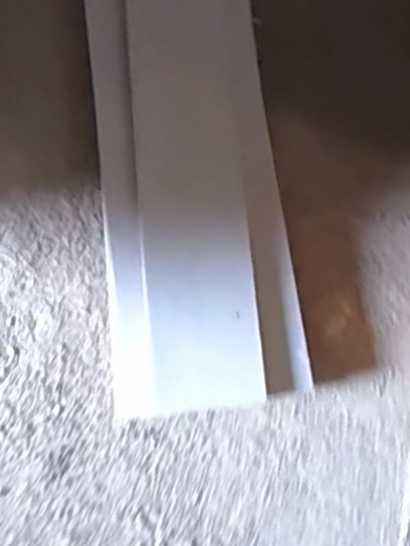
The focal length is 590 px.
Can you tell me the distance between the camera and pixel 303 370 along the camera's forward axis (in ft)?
1.504

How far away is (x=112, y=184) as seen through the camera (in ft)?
1.530

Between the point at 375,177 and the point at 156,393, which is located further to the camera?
the point at 375,177

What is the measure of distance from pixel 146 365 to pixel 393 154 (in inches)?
10.71

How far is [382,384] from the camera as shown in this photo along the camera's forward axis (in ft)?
1.609

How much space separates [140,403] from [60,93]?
0.881 ft

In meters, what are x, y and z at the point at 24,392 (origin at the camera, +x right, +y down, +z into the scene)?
(-0.141, 0.090, 0.481)

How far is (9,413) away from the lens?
47.9cm

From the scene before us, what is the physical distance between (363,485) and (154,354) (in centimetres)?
18.5

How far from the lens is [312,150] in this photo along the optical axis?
1.675 feet

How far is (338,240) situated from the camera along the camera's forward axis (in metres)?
0.505

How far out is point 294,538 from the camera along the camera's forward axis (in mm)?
478

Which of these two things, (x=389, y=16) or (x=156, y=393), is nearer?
(x=156, y=393)

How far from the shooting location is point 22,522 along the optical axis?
47.3 centimetres

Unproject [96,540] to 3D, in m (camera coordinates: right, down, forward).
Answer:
(-0.080, 0.191, 0.474)

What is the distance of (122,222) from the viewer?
0.461 m

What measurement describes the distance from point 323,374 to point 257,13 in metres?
0.323

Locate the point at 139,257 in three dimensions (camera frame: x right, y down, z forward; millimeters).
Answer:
(-50, -14, 455)

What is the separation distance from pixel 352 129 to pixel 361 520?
0.305m

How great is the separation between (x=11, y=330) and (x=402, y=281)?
0.319 metres
